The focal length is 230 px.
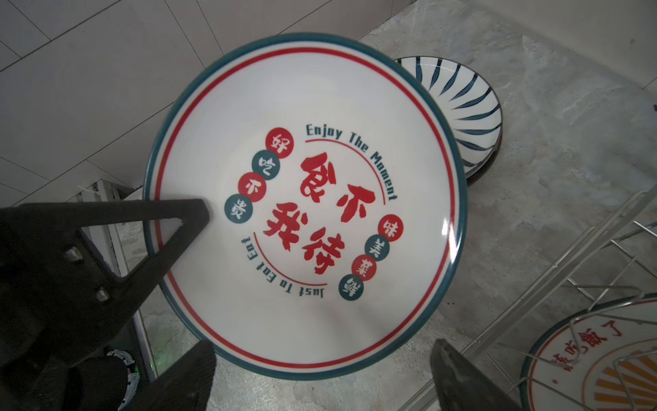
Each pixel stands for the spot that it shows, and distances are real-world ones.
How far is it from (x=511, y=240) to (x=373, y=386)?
0.731 feet

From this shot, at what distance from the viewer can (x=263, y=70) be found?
150mm

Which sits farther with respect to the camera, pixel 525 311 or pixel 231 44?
pixel 231 44

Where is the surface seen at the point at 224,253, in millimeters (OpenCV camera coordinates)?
(-69, 25, 172)

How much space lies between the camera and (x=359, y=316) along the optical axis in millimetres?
169

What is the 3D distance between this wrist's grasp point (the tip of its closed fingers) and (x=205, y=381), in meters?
0.044

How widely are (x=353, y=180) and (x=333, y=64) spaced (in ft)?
0.238

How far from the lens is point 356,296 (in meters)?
0.171

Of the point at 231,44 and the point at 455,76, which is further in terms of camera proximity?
the point at 231,44

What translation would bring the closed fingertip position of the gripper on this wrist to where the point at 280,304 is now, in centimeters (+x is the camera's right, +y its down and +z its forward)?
(-2.9, 1.0, 7.7)

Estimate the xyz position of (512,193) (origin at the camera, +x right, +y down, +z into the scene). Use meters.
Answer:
(0.245, -0.029, 0.290)

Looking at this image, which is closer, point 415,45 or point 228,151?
point 228,151

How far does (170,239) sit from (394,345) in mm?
166

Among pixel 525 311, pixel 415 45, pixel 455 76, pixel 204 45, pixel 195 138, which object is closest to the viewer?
pixel 195 138

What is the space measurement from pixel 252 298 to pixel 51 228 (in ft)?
0.367

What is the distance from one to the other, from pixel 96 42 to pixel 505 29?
1.987 feet

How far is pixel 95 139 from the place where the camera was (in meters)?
0.365

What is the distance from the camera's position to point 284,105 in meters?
0.158

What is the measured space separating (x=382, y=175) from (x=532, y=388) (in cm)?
23.1

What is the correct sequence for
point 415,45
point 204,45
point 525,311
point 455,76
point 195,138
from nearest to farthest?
point 195,138 < point 525,311 < point 455,76 < point 204,45 < point 415,45

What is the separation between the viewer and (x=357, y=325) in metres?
0.168

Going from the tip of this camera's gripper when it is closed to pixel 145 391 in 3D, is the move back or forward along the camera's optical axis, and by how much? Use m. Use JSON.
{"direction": "back", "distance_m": 0.029}

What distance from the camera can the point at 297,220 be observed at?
0.559 ft

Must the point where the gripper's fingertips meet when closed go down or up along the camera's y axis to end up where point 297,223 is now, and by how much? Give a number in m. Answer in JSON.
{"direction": "up", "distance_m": 0.047}

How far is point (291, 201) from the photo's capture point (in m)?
0.169

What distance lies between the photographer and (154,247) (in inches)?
5.97

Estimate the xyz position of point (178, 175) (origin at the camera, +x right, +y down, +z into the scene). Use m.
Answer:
(-0.095, -0.027, 0.158)
